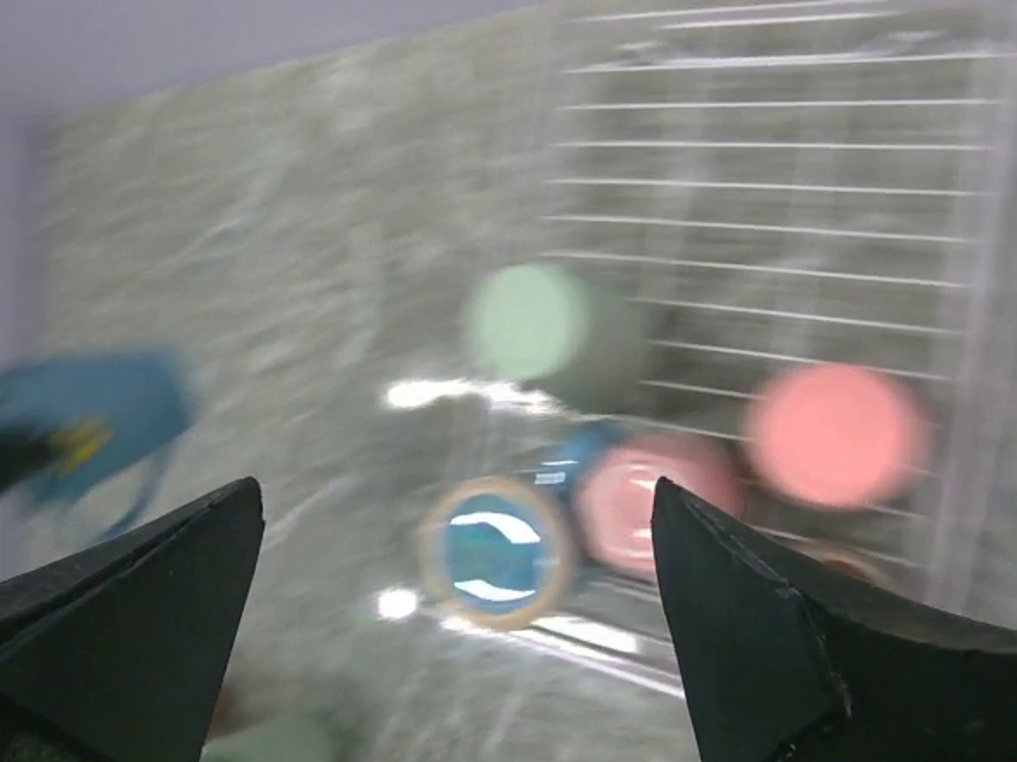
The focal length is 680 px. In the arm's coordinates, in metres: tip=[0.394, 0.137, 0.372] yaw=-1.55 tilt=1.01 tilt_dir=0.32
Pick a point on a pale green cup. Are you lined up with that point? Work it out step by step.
Pale green cup: pixel (545, 329)
Spot straight below the gripper: (697, 471)
Error right in the image ≈ -0.046 m
Error up in the image ≈ 0.072 m
Image right, in the arm's axes = (cos(yaw), sin(yaw)) = (cos(-1.55), sin(-1.55)) = (0.021, -1.000)
Image up, in the arm's axes = (-sin(yaw), cos(yaw)) = (1.000, 0.021)
Move = error right × image right + error up × image up = -0.046 × (0.021, -1.000) + 0.072 × (1.000, 0.021) = (0.071, 0.048) m
Goal = tip + move = (0.394, 0.137) + (0.071, 0.048) = (0.465, 0.185) m
Distance to move = √(0.071² + 0.048²) = 0.086 m
Lined up (within 0.02 m)? 0.086 ≥ 0.02, so no
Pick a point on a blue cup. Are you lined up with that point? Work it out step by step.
Blue cup: pixel (111, 410)
Spot straight below the gripper: (697, 471)
Error right in the image ≈ -0.273 m
Error up in the image ≈ 0.035 m
Image right, in the arm's axes = (cos(yaw), sin(yaw)) = (cos(-1.55), sin(-1.55)) = (0.021, -1.000)
Image up, in the arm's axes = (-sin(yaw), cos(yaw)) = (1.000, 0.021)
Move = error right × image right + error up × image up = -0.273 × (0.021, -1.000) + 0.035 × (1.000, 0.021) = (0.029, 0.274) m
Goal = tip + move = (0.394, 0.137) + (0.029, 0.274) = (0.423, 0.411) m
Distance to move = √(0.029² + 0.274²) = 0.276 m
Lined up (within 0.02 m)? 0.276 ≥ 0.02, so no
